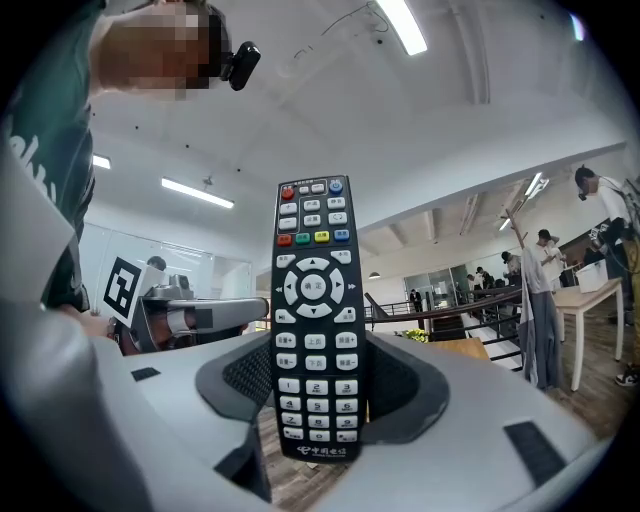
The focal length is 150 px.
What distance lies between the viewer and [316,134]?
2.169 m

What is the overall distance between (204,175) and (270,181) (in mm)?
1431

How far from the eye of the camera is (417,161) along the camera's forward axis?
5.288 feet

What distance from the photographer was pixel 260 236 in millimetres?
4067

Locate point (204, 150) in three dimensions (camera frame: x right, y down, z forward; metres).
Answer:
(-2.132, -1.974, 2.052)

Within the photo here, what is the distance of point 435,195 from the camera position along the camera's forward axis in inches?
56.12

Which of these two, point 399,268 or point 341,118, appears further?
point 399,268

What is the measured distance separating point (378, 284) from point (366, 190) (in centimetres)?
518.2

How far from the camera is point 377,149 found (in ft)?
6.727

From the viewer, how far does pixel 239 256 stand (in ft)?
11.135

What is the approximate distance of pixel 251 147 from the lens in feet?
7.326

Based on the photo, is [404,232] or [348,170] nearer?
[348,170]

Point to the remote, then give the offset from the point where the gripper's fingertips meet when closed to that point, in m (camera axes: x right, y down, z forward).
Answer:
[316, 310], offset (0.005, -0.021, -0.018)

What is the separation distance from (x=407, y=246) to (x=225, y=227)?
658.8cm

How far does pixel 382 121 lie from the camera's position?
6.274ft

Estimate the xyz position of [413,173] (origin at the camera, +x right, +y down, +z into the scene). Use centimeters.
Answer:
(121.5, -108.5, 163.8)

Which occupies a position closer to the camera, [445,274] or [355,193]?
[355,193]

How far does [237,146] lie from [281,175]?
101.3 centimetres
